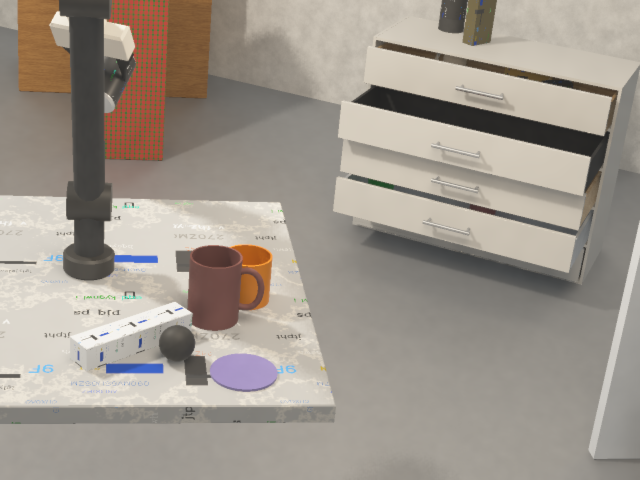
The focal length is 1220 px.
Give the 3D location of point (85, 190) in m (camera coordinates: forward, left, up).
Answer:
(1.906, 0.366, 0.077)

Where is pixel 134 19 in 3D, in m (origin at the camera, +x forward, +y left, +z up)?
(3.841, 0.583, 0.694)

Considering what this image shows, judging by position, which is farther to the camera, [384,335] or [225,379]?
[384,335]

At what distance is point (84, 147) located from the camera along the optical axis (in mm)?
1849

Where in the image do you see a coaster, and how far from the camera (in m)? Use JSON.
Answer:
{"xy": [243, 372], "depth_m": 1.756}

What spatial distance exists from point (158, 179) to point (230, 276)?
2.14 metres

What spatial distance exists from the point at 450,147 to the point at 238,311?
1.50m

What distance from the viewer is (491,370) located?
3.04 m

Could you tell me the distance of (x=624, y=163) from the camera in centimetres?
437.4

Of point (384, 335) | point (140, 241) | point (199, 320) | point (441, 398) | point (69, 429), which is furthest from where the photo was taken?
point (384, 335)

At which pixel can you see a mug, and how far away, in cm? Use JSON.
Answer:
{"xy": [218, 287], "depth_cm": 183.2}

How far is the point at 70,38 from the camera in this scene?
173.6 cm

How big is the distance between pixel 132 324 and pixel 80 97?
0.34 metres

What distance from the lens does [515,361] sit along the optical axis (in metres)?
3.09

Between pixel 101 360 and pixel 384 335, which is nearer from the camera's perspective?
pixel 101 360

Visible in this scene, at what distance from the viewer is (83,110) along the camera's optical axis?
5.917 ft

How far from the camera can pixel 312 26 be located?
467.1 centimetres

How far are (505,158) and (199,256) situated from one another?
1.51 m

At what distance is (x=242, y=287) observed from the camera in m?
1.91
